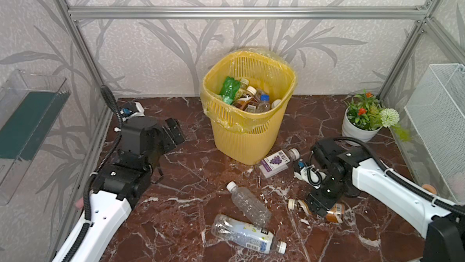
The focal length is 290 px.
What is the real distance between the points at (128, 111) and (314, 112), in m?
0.784
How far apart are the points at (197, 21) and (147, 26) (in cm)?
17.8
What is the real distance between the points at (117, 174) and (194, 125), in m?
0.619
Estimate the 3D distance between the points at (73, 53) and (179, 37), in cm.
38.1
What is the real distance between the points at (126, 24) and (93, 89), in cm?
33.1
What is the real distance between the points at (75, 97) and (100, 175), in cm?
64.9
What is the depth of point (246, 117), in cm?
78.8
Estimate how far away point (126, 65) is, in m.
1.146
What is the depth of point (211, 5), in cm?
96.5
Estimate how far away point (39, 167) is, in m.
0.858
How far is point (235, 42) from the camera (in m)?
1.074
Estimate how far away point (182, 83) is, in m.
1.210
